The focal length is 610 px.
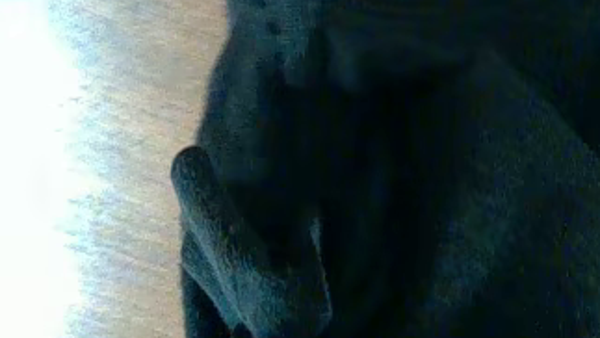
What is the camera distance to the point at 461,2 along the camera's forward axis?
0.169m

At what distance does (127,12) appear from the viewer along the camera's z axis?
0.193 metres

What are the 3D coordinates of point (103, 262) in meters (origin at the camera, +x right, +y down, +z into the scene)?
(-0.086, 0.041, 0.264)

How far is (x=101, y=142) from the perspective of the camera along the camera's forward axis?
226 mm

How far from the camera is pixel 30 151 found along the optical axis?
234 millimetres

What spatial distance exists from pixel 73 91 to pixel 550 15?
0.524ft

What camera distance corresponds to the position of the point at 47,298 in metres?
0.284

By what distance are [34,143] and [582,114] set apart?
0.637 ft

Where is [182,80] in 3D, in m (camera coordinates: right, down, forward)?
(-0.040, -0.030, 0.205)

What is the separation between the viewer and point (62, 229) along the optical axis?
0.841 ft

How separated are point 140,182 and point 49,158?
0.123 feet

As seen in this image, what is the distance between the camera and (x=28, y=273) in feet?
0.908

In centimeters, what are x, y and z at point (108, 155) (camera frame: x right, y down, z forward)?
(-7.3, -0.6, 22.9)

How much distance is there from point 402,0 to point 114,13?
3.66 inches

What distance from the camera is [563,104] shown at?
180 millimetres

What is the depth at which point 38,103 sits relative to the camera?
0.721 feet
